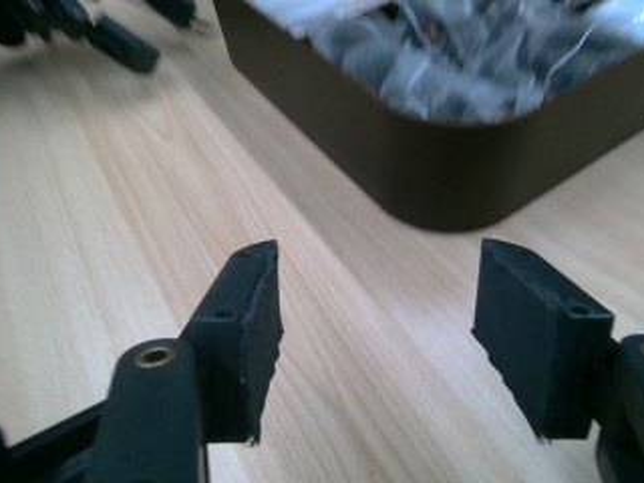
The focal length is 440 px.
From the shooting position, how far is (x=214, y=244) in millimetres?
214

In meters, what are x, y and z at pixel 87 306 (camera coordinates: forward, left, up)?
(0.200, 0.105, -0.029)

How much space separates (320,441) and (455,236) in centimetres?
10.7

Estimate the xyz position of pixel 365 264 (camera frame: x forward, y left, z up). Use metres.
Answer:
(0.197, -0.020, -0.010)

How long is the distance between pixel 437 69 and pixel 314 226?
90 millimetres

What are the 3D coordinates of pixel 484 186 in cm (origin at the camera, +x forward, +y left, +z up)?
(17.6, -6.6, 2.3)

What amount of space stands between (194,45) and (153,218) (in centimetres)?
17.7

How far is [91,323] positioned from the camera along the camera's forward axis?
195mm

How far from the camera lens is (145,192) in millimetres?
243

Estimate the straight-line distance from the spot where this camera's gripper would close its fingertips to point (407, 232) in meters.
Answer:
0.10

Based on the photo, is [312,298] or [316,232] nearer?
[312,298]

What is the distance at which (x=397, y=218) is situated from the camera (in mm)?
209

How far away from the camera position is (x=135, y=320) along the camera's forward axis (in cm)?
19.3

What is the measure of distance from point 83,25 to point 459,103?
23.5 cm

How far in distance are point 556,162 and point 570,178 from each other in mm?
31

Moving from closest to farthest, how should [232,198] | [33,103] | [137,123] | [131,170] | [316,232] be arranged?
1. [316,232]
2. [232,198]
3. [131,170]
4. [137,123]
5. [33,103]

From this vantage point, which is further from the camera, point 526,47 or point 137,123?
point 137,123

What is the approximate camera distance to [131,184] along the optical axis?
248 mm

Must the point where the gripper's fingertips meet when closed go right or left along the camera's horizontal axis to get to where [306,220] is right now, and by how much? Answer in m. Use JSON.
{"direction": "left", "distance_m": 0.021}

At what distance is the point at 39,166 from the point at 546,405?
0.29m

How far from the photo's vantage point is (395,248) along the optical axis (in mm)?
200

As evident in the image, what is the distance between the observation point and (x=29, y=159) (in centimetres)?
27.2

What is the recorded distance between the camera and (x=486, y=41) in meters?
0.20

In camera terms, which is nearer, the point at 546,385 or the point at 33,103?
the point at 546,385

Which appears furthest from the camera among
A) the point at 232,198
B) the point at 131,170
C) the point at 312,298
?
the point at 131,170

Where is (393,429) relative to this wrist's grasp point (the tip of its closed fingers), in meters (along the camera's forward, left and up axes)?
(0.041, -0.011, -0.060)

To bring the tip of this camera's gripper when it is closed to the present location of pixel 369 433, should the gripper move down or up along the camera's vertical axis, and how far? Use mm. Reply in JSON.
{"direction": "down", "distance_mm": 61}
